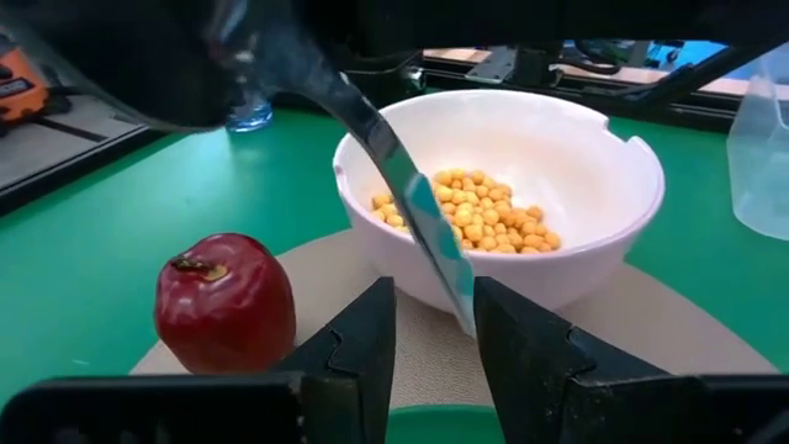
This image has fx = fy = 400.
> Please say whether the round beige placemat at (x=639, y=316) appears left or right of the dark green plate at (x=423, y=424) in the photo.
Right
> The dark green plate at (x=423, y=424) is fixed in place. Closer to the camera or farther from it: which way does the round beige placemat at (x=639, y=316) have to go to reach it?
Closer
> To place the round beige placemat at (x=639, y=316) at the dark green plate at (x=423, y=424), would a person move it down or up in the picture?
Down
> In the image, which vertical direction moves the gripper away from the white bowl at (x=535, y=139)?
Down
